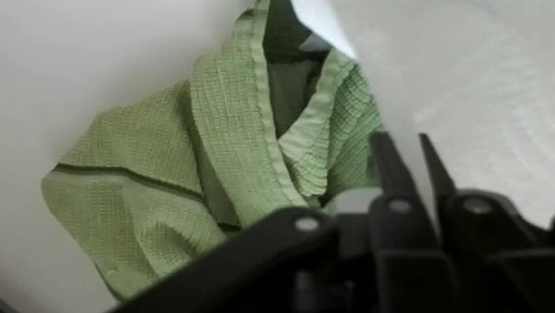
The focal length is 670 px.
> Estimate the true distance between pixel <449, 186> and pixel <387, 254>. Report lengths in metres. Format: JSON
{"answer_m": 0.039}
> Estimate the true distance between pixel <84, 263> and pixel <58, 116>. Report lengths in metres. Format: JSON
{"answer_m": 0.092}
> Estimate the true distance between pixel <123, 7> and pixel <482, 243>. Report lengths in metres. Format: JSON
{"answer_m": 0.257}
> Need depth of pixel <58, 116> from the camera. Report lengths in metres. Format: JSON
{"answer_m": 0.361}
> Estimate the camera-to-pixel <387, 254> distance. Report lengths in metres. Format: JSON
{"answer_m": 0.106}
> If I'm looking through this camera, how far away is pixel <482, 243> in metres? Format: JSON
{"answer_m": 0.117}
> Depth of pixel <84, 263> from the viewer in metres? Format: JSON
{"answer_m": 0.398}
